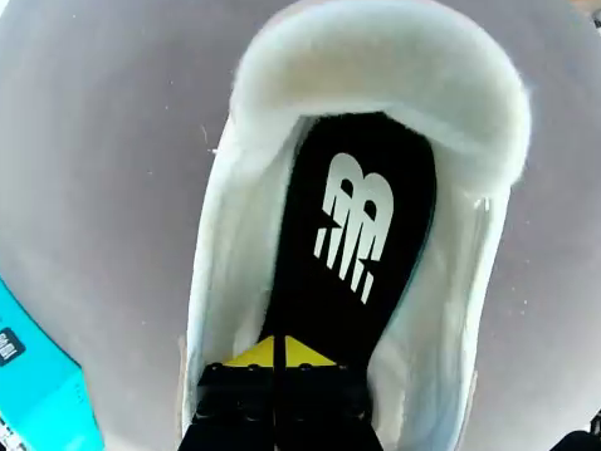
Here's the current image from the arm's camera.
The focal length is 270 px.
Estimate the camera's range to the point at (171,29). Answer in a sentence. Looking through the camera, the point at (171,29) is about 0.131m away.
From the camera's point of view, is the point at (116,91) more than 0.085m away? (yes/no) yes
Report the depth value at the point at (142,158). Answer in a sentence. The point at (142,158) is at a depth of 0.151m.
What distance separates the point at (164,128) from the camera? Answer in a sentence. In camera coordinates, the point at (164,128) has a depth of 0.146m.
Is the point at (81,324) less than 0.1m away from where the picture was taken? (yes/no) no
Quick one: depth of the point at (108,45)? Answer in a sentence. The range from the camera to the point at (108,45) is 0.135m.
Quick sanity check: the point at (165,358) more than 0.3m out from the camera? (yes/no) no
